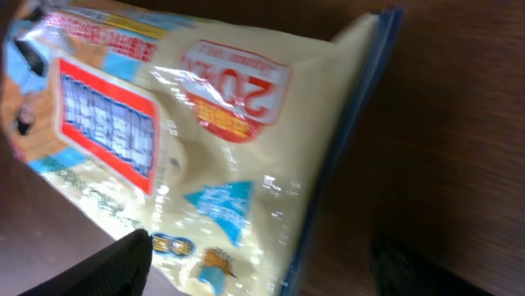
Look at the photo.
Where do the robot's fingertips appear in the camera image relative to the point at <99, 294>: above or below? above
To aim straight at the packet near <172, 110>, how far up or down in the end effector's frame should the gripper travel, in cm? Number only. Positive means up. +4.2
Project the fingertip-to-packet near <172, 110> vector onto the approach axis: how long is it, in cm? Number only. 2.5
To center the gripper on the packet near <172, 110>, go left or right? left
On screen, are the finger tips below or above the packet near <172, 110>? below
